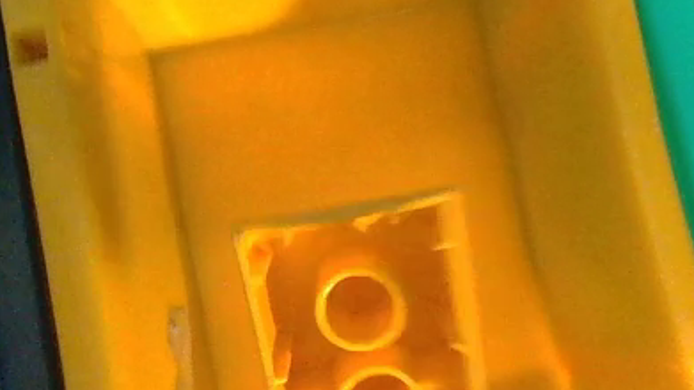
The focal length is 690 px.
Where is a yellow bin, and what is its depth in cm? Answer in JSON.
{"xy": [348, 94], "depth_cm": 20.8}
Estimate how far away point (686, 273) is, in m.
0.133
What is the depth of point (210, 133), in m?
0.203
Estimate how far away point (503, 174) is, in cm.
20.7
